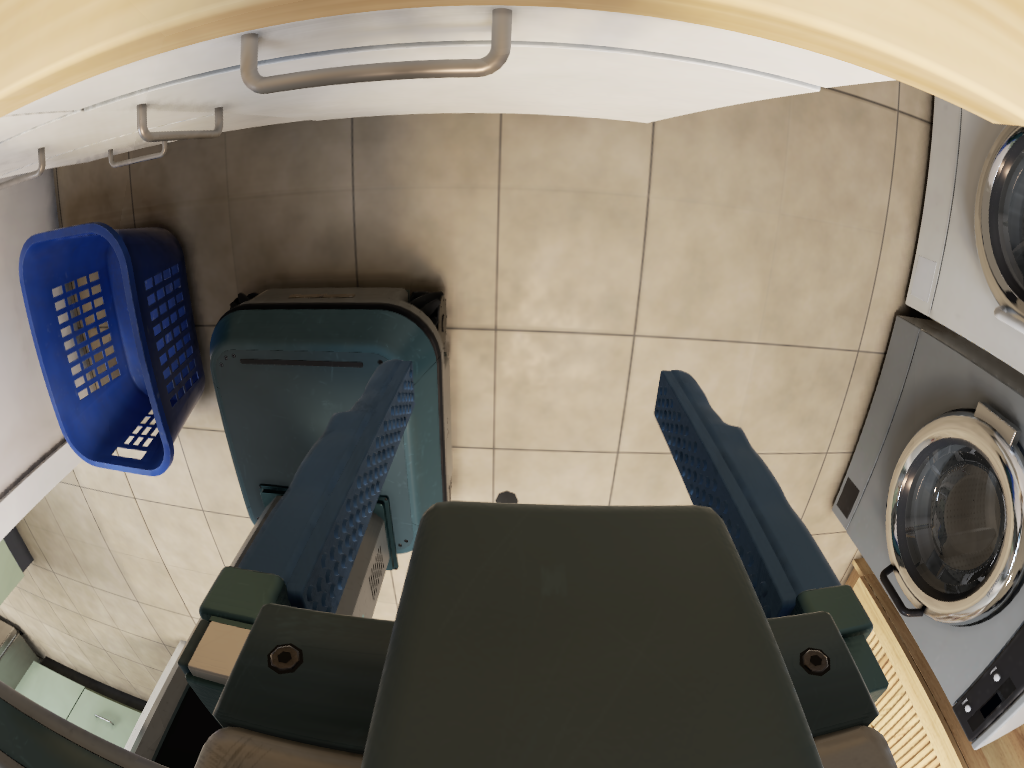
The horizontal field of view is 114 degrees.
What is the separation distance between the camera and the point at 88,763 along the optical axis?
23.3 cm

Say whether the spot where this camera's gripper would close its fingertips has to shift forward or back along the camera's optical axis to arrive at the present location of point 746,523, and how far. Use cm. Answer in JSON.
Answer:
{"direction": "back", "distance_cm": 7.4}

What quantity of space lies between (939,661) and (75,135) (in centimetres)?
172.3

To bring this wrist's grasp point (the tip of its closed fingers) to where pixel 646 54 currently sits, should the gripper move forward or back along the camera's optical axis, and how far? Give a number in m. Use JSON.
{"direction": "forward", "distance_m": 0.116}

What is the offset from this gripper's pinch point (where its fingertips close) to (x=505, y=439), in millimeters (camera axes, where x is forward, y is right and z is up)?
(1038, -23, -130)

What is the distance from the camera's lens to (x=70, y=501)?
4.590 ft

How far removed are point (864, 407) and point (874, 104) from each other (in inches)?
30.31

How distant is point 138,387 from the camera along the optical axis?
117.1 centimetres

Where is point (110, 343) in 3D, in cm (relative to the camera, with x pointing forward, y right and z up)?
(106.9, -106.4, 10.7)

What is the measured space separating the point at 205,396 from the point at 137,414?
0.22 meters

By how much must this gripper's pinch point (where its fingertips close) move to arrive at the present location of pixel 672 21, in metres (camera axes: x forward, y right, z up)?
(0.035, 0.072, 0.182)

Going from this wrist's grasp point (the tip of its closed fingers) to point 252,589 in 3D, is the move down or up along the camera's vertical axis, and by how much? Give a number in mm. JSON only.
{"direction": "down", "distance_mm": 32}

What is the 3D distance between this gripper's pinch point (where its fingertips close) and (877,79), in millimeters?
280

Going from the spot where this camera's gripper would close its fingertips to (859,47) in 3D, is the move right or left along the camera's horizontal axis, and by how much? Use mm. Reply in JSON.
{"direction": "right", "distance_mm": 110}

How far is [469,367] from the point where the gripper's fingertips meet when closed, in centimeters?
96.7

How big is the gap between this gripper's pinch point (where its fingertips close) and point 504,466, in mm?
1090

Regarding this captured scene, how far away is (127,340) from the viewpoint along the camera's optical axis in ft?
3.65

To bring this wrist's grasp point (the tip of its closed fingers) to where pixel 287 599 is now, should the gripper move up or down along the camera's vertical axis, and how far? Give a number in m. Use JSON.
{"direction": "down", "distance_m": 0.035}

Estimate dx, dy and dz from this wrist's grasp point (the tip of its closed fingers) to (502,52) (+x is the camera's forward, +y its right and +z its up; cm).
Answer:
(4.8, -1.3, 16.5)

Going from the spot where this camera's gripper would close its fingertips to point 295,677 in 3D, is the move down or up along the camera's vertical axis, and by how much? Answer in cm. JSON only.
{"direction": "down", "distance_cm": 3.4}
